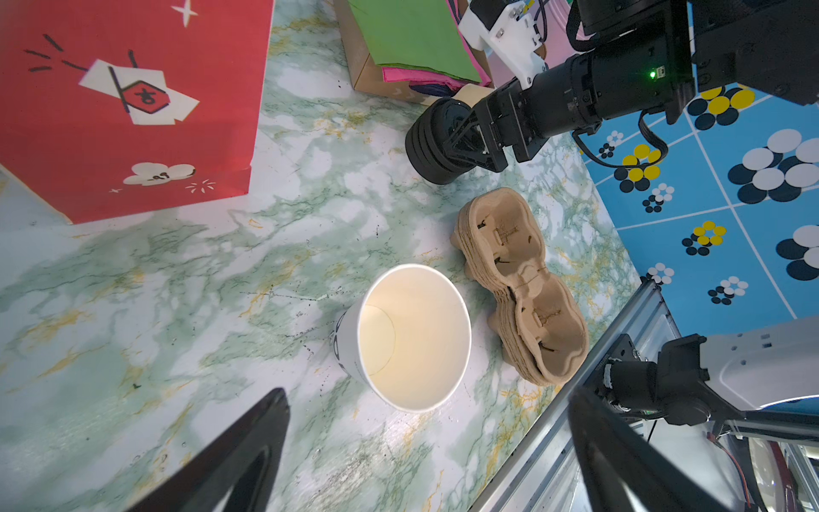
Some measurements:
<question>Tell me the sideways distance I'd have to cover to line up with the cup. Answer in millimetres. Number only. Use signs: + is right.</question>
<answer>-21</answer>
